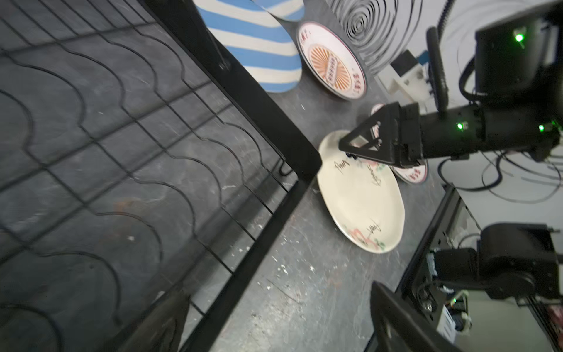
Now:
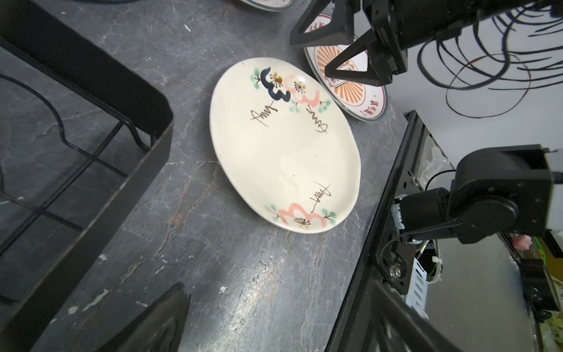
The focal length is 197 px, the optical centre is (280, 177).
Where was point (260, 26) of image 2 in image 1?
[341, 107]
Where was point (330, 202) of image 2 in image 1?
[380, 235]
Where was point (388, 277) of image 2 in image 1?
[421, 308]
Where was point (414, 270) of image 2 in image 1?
[444, 314]
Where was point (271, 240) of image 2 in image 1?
[339, 249]
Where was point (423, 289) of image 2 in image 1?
[451, 334]
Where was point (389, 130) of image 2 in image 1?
[428, 195]
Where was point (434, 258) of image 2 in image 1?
[463, 314]
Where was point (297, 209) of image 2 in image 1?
[358, 233]
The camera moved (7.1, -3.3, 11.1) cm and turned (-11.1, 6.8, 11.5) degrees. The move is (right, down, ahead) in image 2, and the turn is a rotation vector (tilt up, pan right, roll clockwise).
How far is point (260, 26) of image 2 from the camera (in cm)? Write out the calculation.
Same point in image 1: (341, 107)
Lens distortion: small, but non-square pixels can throw off triangulation
Depth ≈ 27.9 cm
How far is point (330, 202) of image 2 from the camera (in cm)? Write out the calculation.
Same point in image 1: (380, 235)
Lens distortion: small
Corrected for the turn = (380, 235) rotated by (11.1, -6.8, -11.5) degrees = (355, 177)
Shift in x = 355 − 330 = 25 px
Pixels from centre = 355 − 280 = 75 px
Depth = (focal length × move right − pixels from centre × move ahead) / shift = (197 × 7.1 − 75 × 11.1) / 25 = (1398.7 − 832.5) / 25 = 566.2 / 25 = 22.6 cm
